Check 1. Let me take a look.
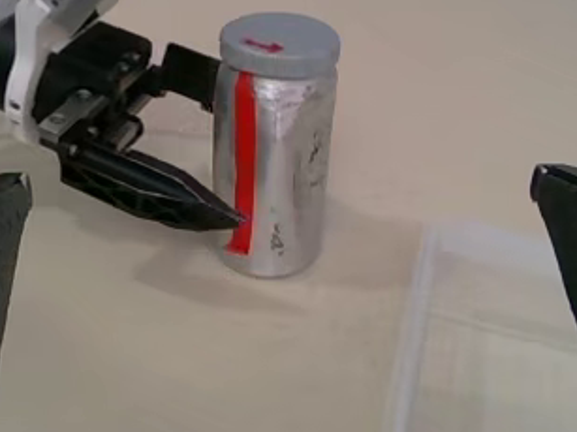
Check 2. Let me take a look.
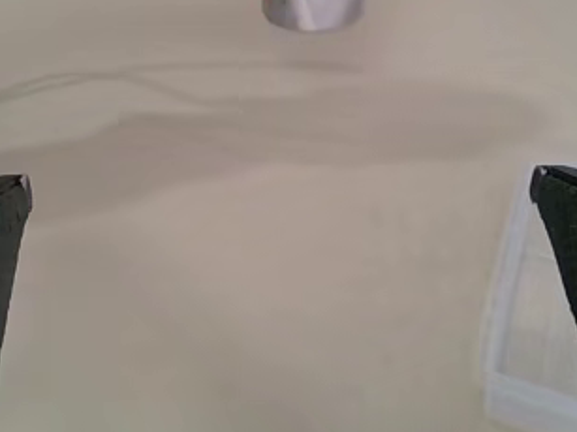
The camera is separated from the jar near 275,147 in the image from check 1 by 300 mm.
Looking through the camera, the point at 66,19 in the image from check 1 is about 286 mm away.
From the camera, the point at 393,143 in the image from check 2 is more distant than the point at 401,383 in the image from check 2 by 117 mm.
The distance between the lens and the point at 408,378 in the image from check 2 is 272 mm.
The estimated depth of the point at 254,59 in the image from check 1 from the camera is 283 mm.
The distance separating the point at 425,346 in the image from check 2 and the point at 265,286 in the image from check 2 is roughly 66 mm.
